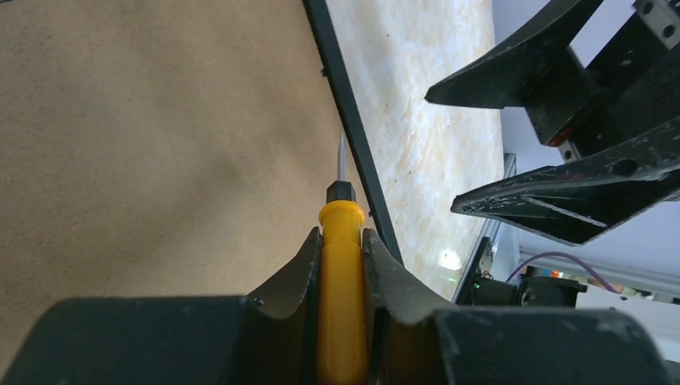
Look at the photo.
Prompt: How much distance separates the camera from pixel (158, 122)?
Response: Depth: 14.3 centimeters.

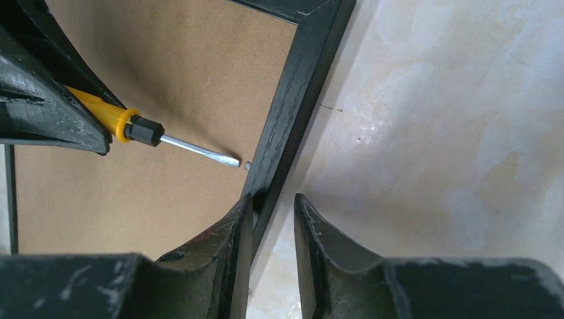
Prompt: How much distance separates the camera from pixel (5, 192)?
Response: Depth: 40.3 centimeters.

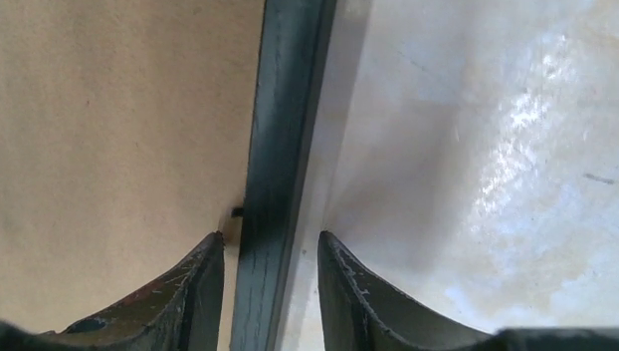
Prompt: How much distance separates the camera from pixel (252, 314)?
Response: Depth: 16.8 centimeters.

